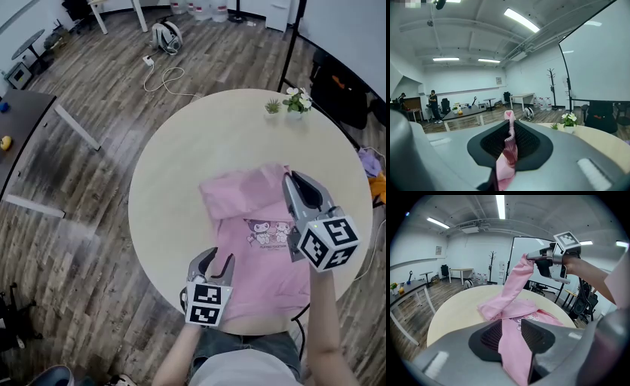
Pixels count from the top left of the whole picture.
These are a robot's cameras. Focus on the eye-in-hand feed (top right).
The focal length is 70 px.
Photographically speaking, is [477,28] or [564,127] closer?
[564,127]

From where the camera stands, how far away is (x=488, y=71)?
462.3 cm

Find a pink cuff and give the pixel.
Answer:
[506, 155]

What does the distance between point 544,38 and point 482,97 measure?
15.961 ft

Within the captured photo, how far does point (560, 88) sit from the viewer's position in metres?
2.293

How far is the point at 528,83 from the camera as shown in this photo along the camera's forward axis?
11.957ft

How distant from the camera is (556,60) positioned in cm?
219.8

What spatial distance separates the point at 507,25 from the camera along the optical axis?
1.735 metres

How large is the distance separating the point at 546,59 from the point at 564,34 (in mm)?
1319

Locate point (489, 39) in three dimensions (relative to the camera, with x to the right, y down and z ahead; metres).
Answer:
(-0.924, -2.450, 2.329)

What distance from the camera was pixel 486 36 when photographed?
210.4cm

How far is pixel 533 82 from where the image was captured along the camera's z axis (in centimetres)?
336.1

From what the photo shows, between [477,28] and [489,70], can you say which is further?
[489,70]

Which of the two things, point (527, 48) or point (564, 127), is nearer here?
point (564, 127)

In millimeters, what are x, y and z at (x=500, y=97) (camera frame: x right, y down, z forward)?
(-725, 178, 5207)

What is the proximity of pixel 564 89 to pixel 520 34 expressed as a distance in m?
3.018

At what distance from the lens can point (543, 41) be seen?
199.1cm

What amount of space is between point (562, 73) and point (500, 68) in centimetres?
441.1
